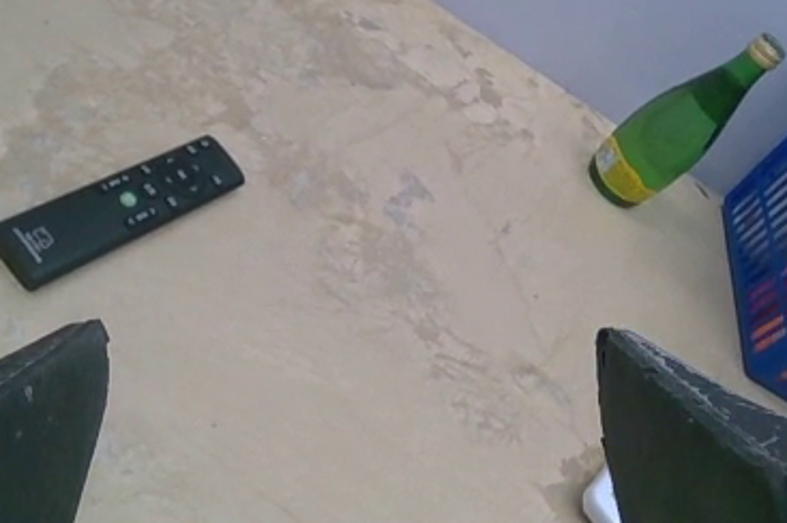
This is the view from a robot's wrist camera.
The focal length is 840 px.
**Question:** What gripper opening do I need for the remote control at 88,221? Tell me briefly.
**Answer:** It's about 3.6 cm across.

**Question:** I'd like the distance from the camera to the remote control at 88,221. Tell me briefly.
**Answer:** 43.3 cm from the camera.

